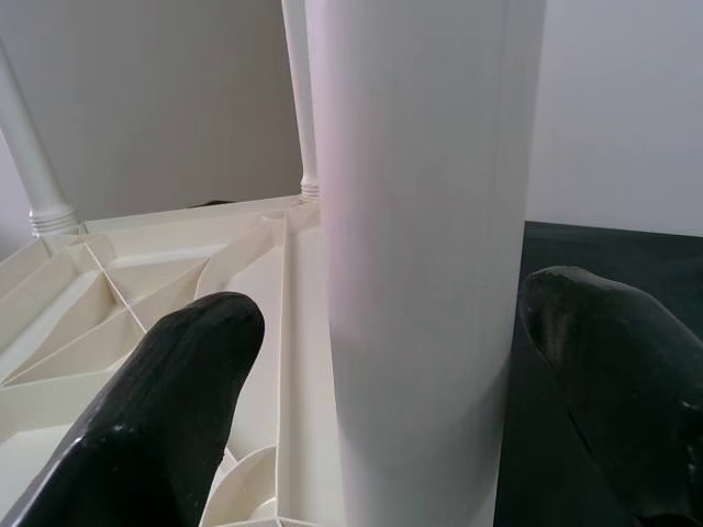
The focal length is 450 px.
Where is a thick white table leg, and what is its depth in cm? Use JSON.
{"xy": [425, 85], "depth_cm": 6.8}
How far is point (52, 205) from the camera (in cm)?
48.4
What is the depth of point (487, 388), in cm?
8.9
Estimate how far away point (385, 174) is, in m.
0.072
